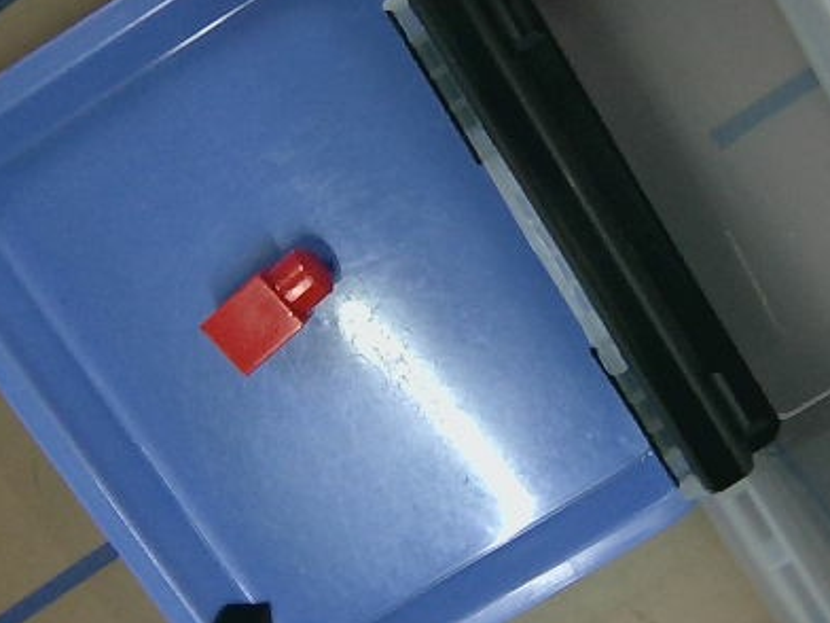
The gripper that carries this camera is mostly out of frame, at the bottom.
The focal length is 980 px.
> Is the gripper to the left of the red block @ (255, 323) in the image?
(A) Yes
(B) No
B
> The red block @ (255, 323) — how far ahead of the fingertips along the approach axis?
(A) 28 cm
(B) 13 cm
A
